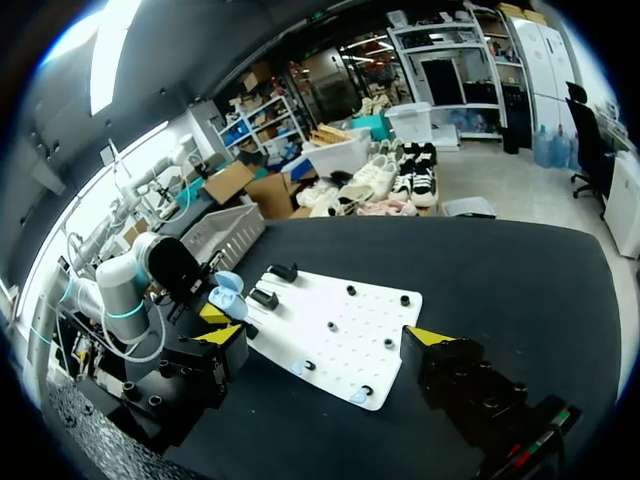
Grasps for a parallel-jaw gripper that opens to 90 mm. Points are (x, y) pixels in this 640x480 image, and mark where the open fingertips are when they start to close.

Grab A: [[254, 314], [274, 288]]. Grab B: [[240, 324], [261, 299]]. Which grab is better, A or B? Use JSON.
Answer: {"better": "A", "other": "finger_hits_object"}

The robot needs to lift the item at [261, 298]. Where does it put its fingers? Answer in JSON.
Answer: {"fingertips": [[263, 315], [270, 291]]}

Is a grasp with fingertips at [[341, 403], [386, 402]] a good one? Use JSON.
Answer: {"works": true}

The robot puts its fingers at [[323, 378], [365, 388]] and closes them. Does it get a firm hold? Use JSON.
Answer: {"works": false, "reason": "finger_hits_object"}

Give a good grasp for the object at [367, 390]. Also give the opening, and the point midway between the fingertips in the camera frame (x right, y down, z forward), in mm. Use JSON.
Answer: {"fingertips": [[346, 393], [382, 396]], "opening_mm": 39, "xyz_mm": [42, 152, 181]}

